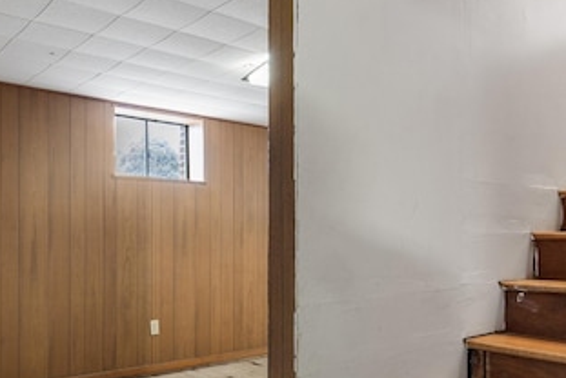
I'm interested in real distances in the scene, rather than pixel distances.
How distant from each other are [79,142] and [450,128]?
359 cm

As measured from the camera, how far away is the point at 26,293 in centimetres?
411

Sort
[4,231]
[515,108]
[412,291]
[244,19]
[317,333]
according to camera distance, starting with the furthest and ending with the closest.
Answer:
[4,231] > [244,19] > [515,108] > [412,291] > [317,333]

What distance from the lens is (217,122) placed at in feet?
18.1

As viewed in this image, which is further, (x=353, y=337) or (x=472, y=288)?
(x=472, y=288)

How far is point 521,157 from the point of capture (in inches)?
80.3

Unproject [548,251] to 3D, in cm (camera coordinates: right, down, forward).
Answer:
(99, 24, 203)

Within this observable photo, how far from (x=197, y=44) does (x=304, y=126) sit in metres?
2.38

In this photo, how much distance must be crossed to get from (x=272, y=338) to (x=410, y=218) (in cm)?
54

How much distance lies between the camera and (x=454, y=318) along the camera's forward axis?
1.68 m

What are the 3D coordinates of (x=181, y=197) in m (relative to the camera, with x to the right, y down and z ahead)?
(-1.01, 0.09, 5.17)

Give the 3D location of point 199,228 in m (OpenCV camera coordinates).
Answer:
(-0.85, 0.41, 5.29)

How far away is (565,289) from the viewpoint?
173cm

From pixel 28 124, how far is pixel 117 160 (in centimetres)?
83

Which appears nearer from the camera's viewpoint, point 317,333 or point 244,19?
point 317,333

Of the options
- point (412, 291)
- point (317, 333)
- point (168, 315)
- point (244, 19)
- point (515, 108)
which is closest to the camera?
point (317, 333)

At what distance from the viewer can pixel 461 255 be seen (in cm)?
172

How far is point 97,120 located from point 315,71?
145 inches

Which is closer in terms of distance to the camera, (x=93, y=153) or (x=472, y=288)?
(x=472, y=288)

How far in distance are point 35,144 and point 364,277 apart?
144 inches

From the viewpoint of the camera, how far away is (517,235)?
1986mm

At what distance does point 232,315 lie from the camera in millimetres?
5486

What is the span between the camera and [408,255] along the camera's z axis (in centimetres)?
154
